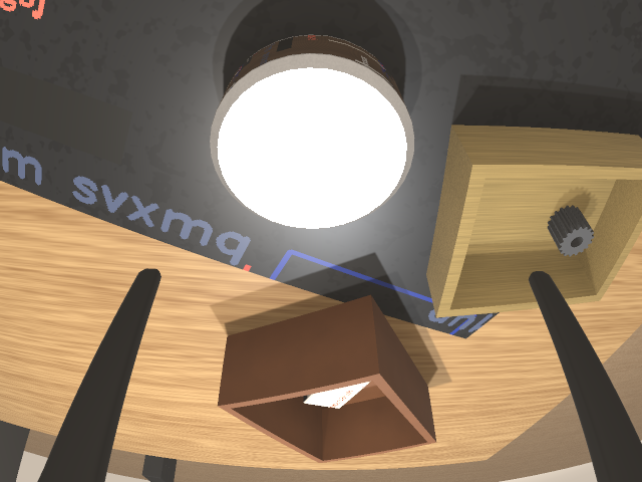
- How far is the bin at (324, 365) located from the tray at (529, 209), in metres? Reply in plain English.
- The distance from the bin at (324, 365) to the tray at (529, 209) is 0.161 m.
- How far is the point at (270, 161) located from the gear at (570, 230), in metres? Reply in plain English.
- The distance from the point at (270, 161) to the gear at (570, 230) is 0.176 m.
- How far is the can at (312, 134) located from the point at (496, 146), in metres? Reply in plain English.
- The distance from the can at (312, 134) to the point at (496, 146) is 0.087 m.
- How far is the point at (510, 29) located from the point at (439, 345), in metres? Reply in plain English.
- The distance from the point at (510, 29) to the point at (439, 345) is 0.256 m.
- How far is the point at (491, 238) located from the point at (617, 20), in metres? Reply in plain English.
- The distance from the point at (491, 238) to the point at (617, 20) is 0.148 m.
